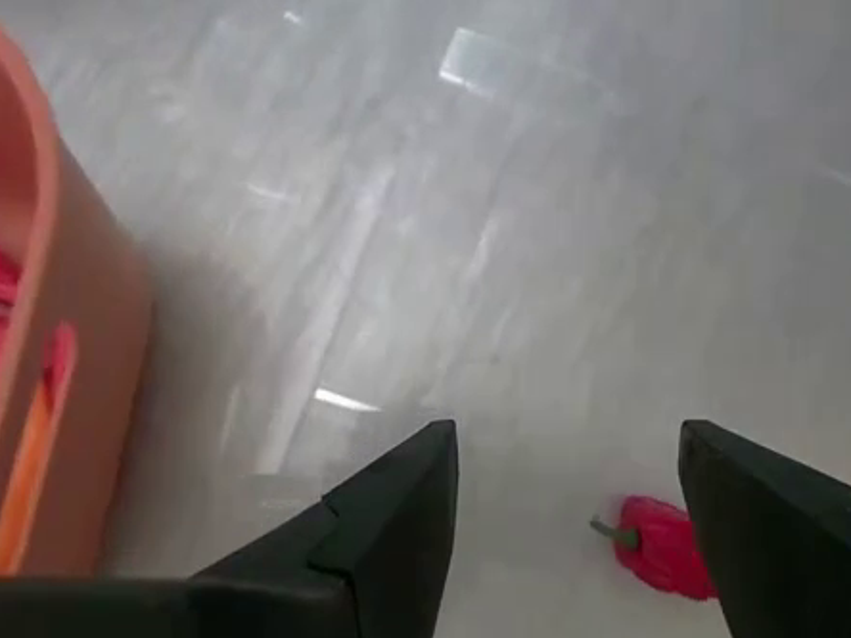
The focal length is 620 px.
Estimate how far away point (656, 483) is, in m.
0.188
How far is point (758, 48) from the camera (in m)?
0.219
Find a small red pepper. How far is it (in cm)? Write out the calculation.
Location: (654, 533)
Edges: (625, 500), (698, 599)
Apparent span = sqrt((698 - 625)^2 + (599 - 500)^2) = 123 px
Actual span: about 3.2 cm
Distance = focal length * actual span / apparent span = 620 * 3.2 / 123 = 16.1 cm
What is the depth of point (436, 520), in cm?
8.7
